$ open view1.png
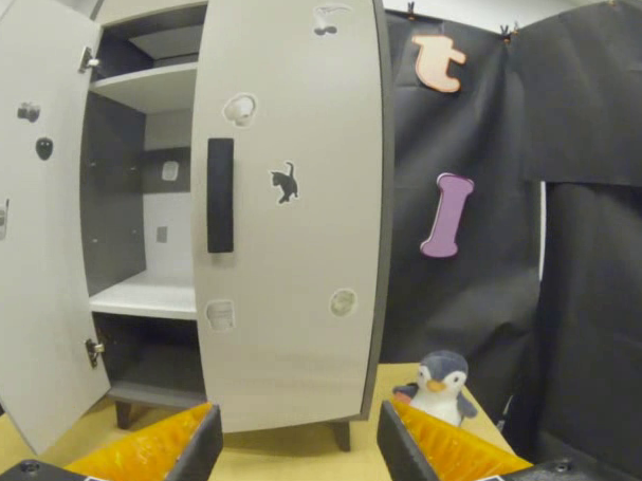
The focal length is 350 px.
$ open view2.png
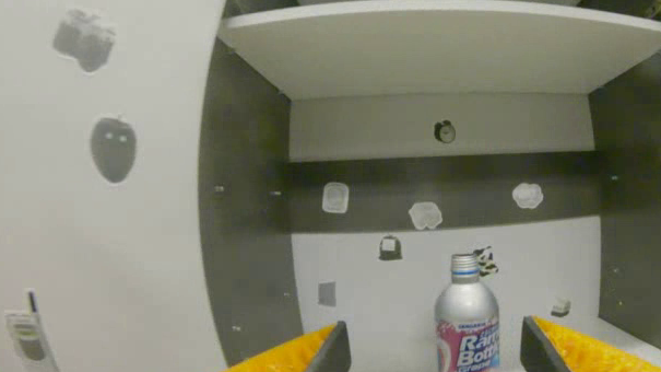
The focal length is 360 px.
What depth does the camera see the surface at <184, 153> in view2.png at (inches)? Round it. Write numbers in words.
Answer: Ten inches.
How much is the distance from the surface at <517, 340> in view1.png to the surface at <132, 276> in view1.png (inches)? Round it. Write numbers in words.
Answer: Forty-seven inches.
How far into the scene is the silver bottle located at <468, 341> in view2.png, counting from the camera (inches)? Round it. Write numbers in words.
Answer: Ten inches.
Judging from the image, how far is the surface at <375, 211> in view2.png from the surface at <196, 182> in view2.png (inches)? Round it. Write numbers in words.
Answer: Eleven inches.
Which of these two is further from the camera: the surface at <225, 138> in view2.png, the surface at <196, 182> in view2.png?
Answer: The surface at <225, 138> in view2.png.
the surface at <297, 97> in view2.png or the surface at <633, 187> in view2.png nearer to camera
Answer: The surface at <633, 187> in view2.png.
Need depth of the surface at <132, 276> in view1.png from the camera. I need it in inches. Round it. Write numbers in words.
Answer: Twenty-six inches.
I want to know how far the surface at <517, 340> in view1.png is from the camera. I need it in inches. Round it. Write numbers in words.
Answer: Thirty-nine inches.
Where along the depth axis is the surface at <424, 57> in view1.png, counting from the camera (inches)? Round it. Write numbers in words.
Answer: Thirty-seven inches.
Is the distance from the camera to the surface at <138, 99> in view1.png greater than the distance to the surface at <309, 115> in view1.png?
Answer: Yes.
